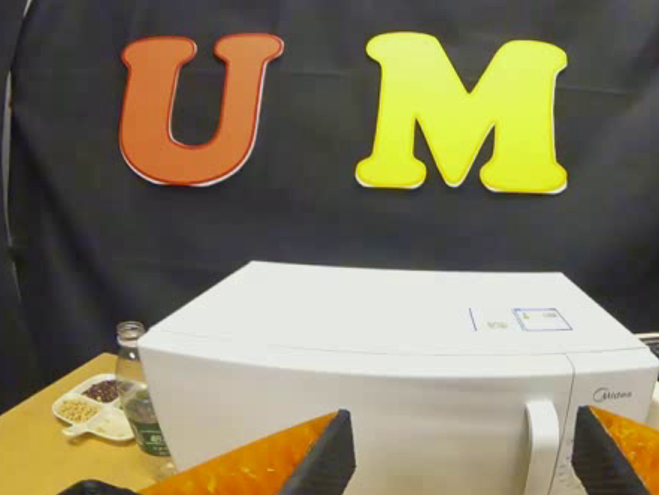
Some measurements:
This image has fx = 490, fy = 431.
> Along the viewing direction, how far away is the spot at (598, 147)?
It's about 64.9cm away.
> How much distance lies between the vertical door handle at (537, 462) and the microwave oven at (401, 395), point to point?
It comes to 11.4cm.
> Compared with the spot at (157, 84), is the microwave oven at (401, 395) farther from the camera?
No
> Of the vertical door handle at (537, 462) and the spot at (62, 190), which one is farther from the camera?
The spot at (62, 190) is deeper.
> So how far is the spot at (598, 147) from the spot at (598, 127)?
That's roughly 3.7cm.
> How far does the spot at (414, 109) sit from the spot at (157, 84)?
Roughly 44.5cm in a straight line.
